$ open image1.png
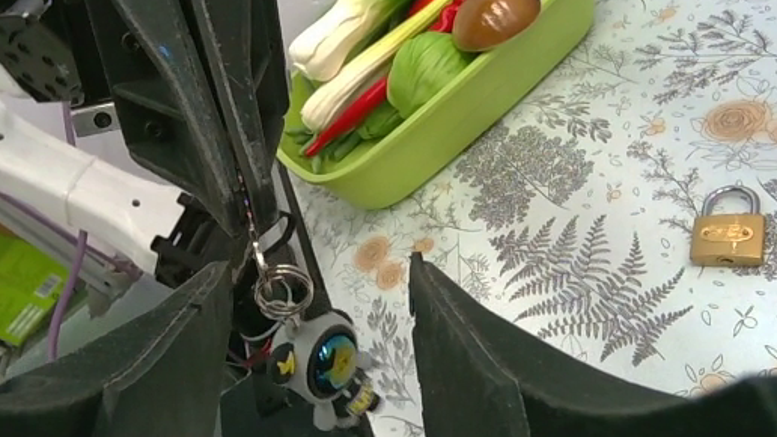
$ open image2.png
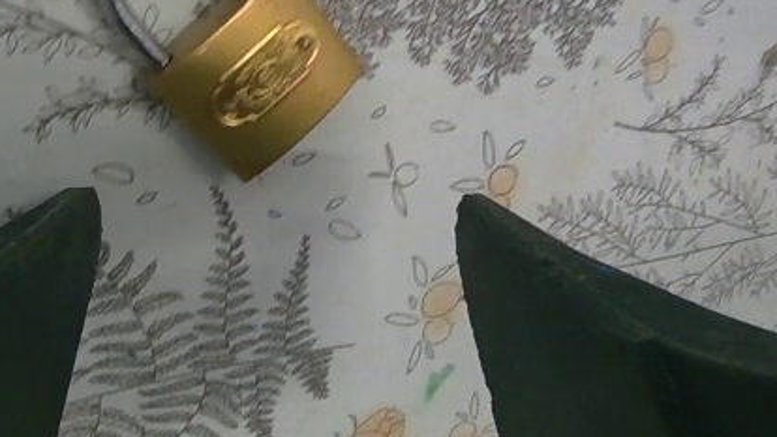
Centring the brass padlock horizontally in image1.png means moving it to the left.
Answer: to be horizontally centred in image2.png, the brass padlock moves right.
